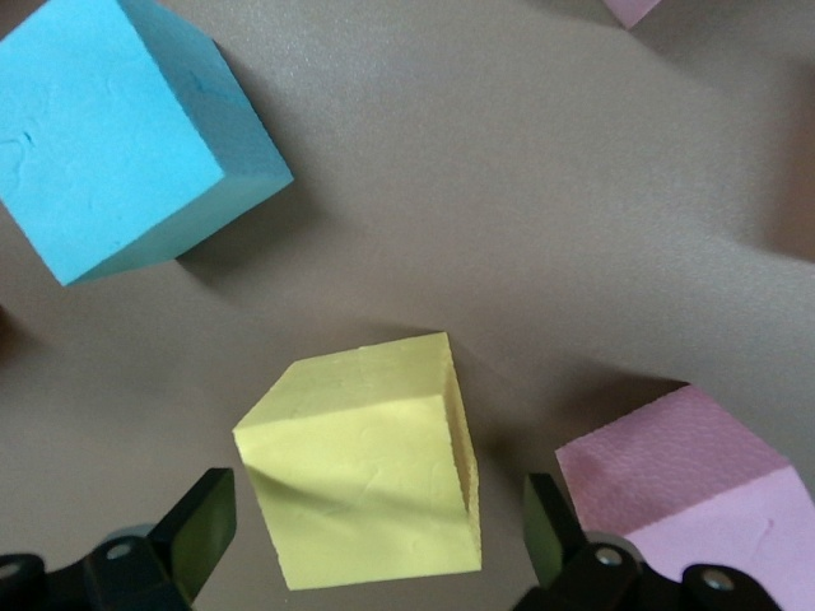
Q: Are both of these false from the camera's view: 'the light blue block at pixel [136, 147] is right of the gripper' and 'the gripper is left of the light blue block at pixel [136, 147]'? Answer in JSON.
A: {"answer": "yes"}
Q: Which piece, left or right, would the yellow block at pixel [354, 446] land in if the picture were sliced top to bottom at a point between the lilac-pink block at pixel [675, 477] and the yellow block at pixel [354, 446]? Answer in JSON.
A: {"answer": "left"}
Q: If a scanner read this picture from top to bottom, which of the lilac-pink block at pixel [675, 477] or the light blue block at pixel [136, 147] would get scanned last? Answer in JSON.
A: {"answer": "the lilac-pink block"}
